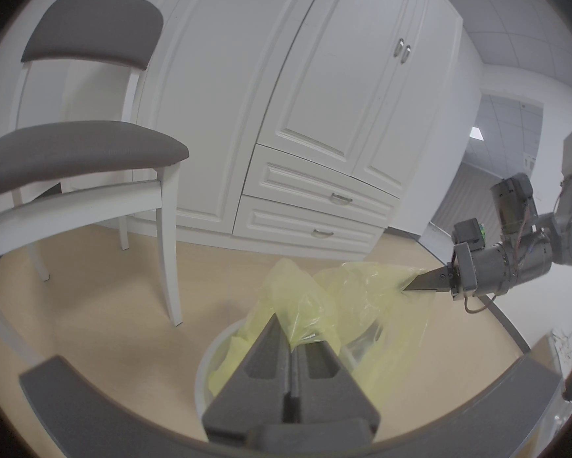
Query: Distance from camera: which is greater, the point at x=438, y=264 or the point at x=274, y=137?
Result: The point at x=438, y=264
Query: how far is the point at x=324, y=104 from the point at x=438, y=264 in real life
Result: Approximately 217.3 cm
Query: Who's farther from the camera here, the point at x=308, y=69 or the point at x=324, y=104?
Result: The point at x=324, y=104
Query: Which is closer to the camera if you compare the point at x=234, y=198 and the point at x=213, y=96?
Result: The point at x=213, y=96
